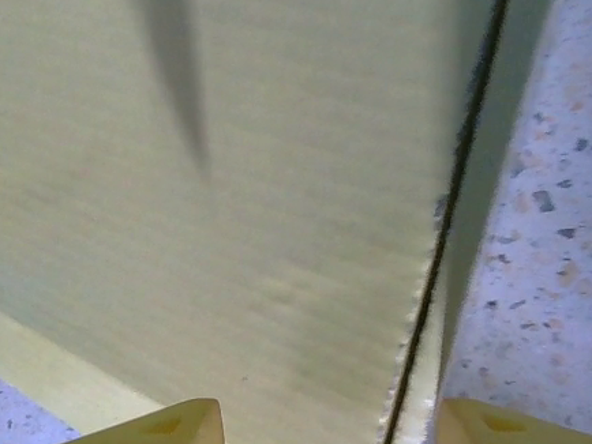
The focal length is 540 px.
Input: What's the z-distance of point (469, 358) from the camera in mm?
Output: ~119mm
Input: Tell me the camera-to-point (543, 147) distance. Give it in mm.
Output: ~101mm
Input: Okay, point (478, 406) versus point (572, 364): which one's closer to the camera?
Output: point (478, 406)
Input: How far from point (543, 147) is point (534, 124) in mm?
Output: ~5mm
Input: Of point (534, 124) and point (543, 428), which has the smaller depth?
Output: point (543, 428)
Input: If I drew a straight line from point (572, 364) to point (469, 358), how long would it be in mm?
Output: ~21mm
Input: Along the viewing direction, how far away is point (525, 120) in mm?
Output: ~102mm
